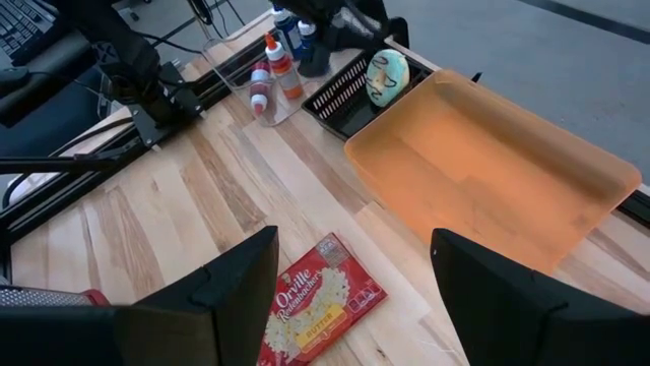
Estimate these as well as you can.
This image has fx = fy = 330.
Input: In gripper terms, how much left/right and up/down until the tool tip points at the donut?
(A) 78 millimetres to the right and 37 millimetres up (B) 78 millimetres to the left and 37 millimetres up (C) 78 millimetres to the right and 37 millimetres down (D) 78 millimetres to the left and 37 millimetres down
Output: A
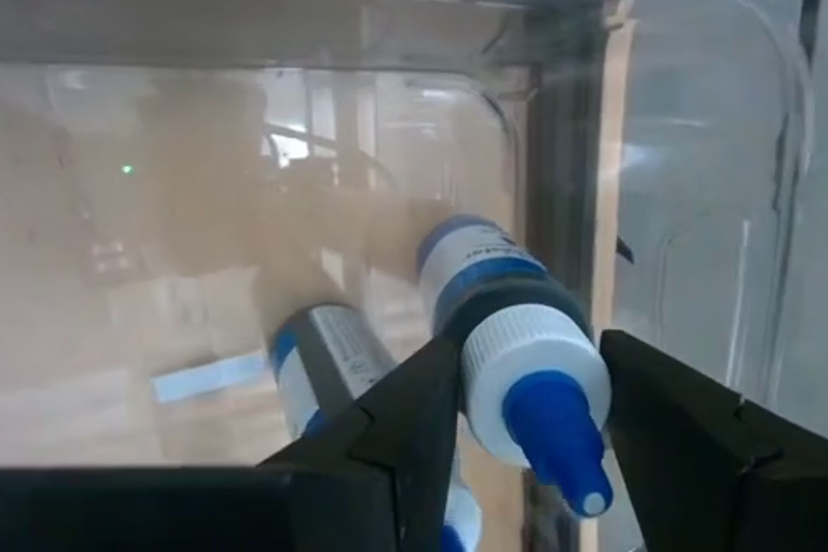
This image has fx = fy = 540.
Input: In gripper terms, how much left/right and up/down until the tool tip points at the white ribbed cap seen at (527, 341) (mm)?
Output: 3 millimetres to the left and 11 millimetres up.
